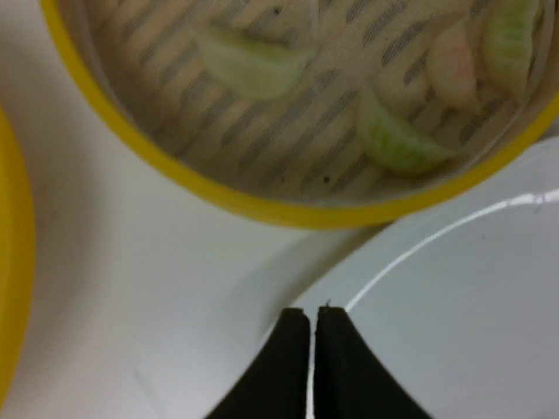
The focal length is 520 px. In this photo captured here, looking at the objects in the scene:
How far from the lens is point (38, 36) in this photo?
28.8 centimetres

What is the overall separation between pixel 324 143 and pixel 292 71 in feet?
0.126

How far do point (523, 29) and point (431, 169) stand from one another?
81 millimetres

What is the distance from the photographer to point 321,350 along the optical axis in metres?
0.100

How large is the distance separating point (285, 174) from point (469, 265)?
0.379ft

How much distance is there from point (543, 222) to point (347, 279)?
0.116 m

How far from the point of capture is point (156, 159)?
218mm

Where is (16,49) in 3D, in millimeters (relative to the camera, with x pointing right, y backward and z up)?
(-139, -286, 84)

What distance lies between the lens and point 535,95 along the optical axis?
24.6cm

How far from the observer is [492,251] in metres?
0.285

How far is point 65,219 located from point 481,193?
0.224 m

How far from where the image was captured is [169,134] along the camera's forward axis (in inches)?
9.97

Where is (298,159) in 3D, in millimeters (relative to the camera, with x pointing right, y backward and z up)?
(9, -254, 24)

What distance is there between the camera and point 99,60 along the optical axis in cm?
24.8

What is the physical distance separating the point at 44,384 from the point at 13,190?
116mm

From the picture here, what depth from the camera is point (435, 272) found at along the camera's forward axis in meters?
0.282

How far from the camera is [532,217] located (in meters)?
0.288

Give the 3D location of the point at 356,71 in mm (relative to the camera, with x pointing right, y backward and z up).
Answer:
(38, -257, 68)
